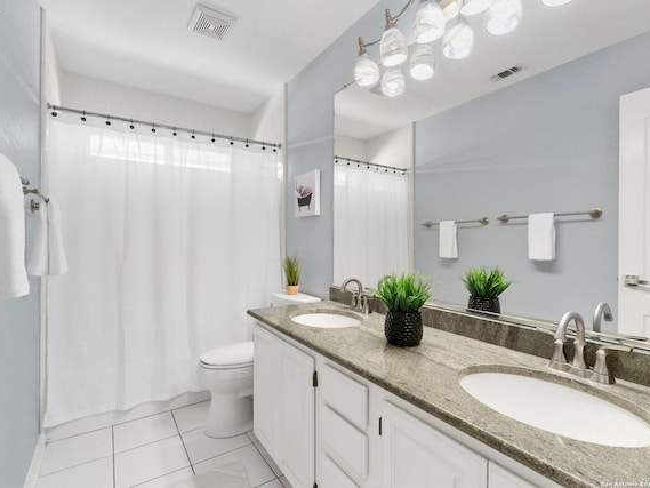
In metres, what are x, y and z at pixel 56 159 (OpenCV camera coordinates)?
(-1.63, -0.51, 2.04)

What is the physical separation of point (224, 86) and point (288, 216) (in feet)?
3.91

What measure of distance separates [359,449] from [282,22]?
7.38 ft

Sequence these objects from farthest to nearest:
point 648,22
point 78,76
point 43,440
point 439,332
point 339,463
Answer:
point 78,76 → point 43,440 → point 439,332 → point 339,463 → point 648,22

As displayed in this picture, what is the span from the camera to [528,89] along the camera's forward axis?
1.11m

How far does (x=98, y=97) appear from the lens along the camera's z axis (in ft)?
8.57

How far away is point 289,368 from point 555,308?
1057 millimetres

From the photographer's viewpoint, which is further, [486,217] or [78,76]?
[78,76]

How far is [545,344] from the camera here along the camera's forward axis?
105 cm

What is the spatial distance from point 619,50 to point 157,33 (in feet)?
7.71

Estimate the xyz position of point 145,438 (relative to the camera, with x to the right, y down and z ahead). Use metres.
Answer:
(-1.09, 1.19, 2.03)

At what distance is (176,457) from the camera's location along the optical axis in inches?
72.7

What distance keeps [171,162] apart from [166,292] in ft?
3.00

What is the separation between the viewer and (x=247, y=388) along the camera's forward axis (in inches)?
83.2

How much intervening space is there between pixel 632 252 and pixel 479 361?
1.71ft

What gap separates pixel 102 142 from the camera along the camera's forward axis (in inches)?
85.0

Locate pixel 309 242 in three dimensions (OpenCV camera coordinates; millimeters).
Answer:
(-117, -8, 2475)

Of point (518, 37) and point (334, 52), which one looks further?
point (334, 52)

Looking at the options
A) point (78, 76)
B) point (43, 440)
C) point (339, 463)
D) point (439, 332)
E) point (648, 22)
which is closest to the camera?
point (648, 22)

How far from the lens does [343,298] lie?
6.80 feet

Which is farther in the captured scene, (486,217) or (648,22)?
(486,217)

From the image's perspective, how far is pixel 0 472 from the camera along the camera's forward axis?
115 cm

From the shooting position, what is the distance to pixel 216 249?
2.50 metres
